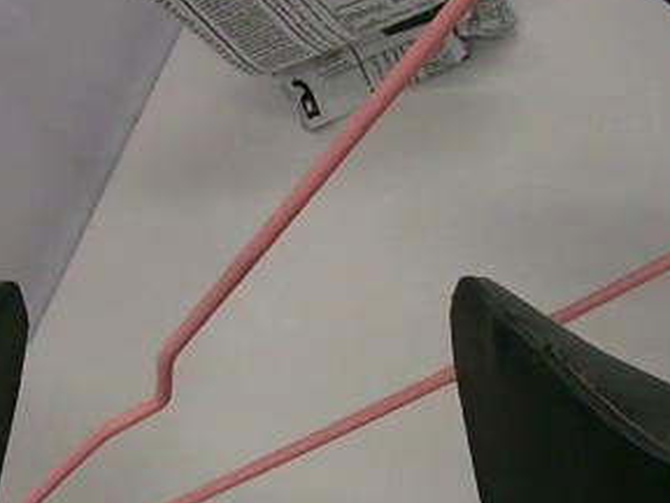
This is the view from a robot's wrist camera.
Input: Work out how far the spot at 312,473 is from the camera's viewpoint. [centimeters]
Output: About 52.6cm from the camera.
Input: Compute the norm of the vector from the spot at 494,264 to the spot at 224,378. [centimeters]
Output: Around 19.4cm.
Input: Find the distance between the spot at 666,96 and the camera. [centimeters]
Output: Depth: 50.2cm.
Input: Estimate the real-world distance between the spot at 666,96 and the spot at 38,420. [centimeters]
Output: approx 49.3cm
